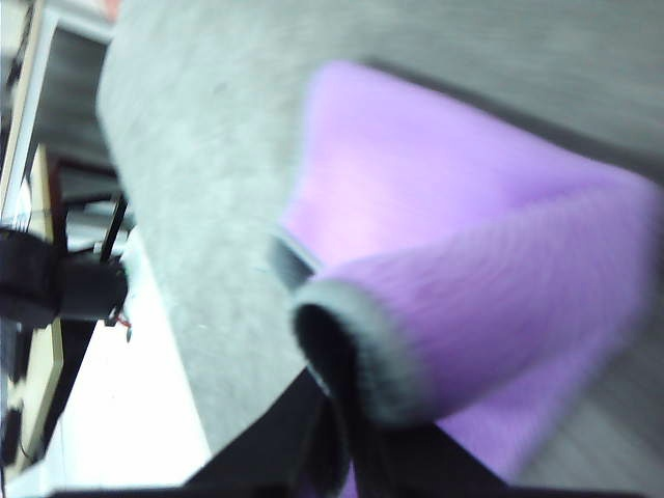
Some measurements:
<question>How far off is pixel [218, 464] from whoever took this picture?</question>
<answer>7.2 cm.</answer>
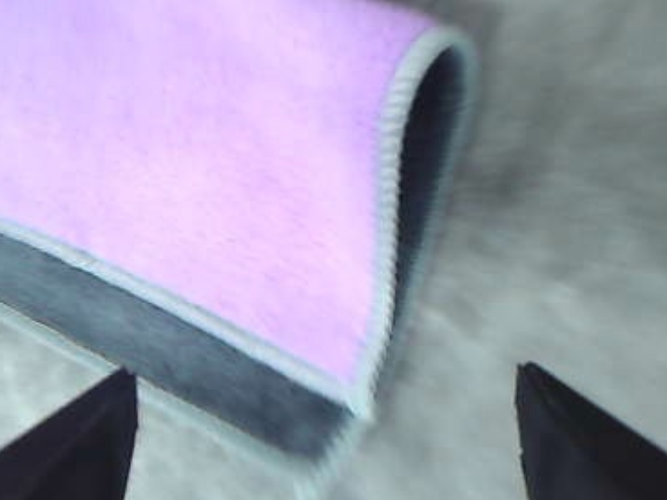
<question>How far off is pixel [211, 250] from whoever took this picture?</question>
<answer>22.4 cm.</answer>
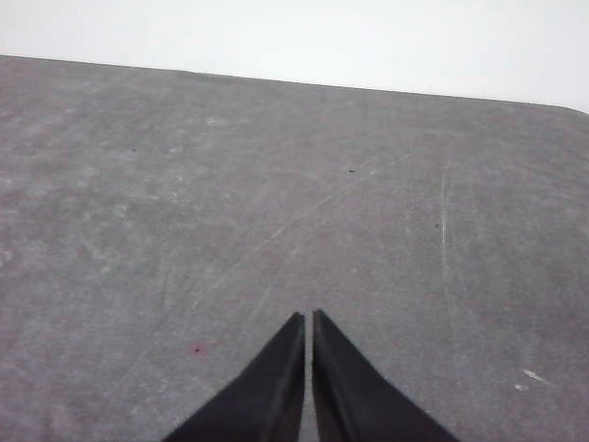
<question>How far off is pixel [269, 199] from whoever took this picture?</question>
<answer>39.6 cm.</answer>
